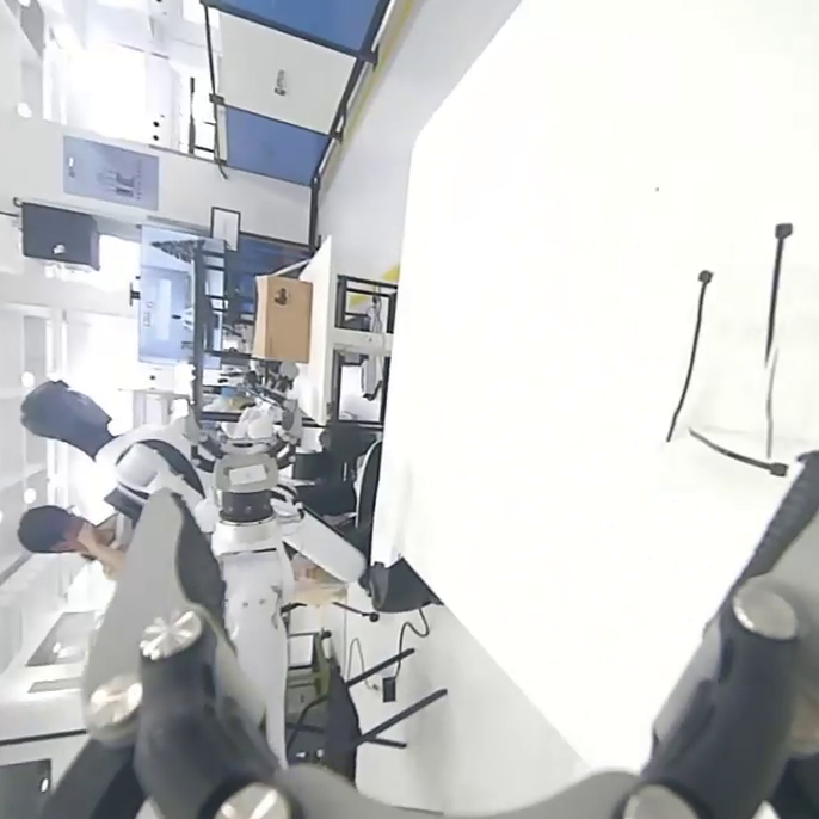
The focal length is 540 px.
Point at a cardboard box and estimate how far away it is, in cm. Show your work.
Location: (284, 302)
Edge pixels: (279, 359), (286, 276)
Size in pixels = √((286 − 279)² + (359 − 276)²) = 83 px
Actual size ≈ 28.9 cm
Distance = focal length × actual size ÷ size in pixels = 540 × 28.9 ÷ 83 = 188.0 cm
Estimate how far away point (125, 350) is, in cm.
525.1
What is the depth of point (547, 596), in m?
0.408
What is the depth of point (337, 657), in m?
4.737
